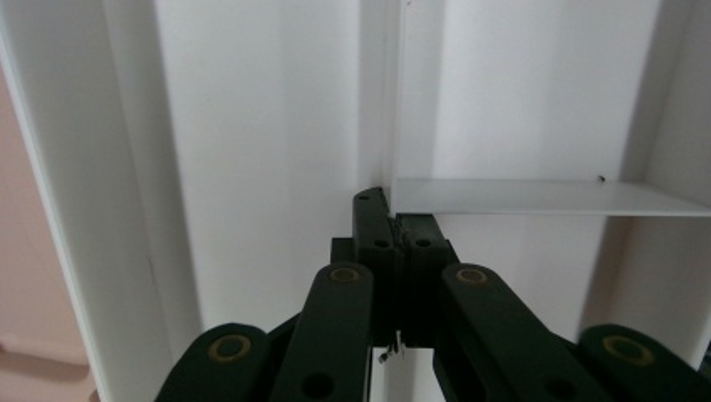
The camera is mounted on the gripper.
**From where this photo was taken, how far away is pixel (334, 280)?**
7.2 centimetres.

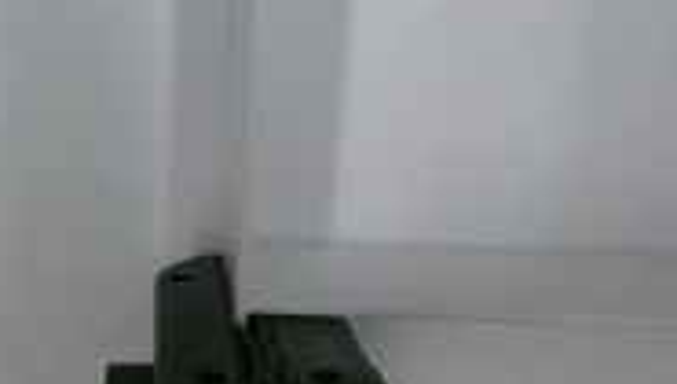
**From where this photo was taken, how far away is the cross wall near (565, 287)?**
12.2 centimetres.

